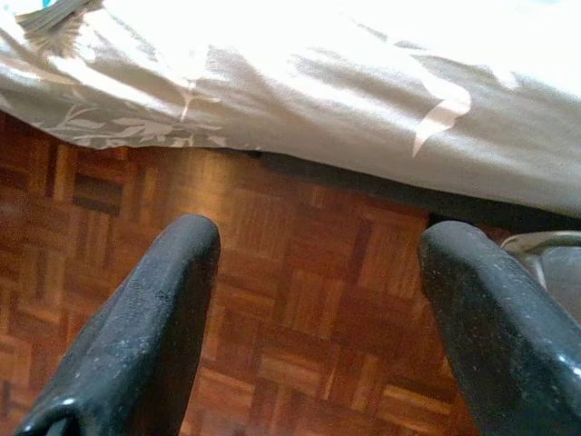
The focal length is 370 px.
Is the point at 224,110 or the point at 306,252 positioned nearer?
the point at 224,110

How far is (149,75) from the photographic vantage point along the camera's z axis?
260 millimetres

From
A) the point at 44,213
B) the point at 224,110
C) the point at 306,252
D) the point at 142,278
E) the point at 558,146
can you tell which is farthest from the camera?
the point at 44,213

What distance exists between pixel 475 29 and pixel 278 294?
63.9cm

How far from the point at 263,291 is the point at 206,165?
28.6 cm

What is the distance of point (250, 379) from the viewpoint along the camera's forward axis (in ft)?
2.702

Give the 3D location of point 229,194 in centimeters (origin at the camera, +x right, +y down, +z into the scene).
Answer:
(-13.0, -4.5, 74.8)

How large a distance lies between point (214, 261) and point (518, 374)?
0.226 ft

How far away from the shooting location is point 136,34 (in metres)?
0.253

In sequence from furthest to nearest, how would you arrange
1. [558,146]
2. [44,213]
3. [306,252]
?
[44,213] > [306,252] > [558,146]

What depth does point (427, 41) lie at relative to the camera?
210 mm

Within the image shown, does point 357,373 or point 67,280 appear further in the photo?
point 67,280

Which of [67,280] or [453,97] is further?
[67,280]

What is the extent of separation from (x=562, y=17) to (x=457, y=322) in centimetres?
20.0

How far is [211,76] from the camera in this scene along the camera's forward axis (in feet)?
0.816

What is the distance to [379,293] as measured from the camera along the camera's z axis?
0.721 meters

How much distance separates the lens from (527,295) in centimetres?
6.4

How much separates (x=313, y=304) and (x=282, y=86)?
584 millimetres

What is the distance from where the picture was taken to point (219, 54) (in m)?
0.242

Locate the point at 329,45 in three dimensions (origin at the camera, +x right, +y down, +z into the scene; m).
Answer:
(0.023, -0.105, 0.223)

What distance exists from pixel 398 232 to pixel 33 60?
591mm

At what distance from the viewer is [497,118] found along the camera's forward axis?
211 mm

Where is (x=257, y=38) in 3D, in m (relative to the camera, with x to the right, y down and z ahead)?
(-0.023, -0.114, 0.234)
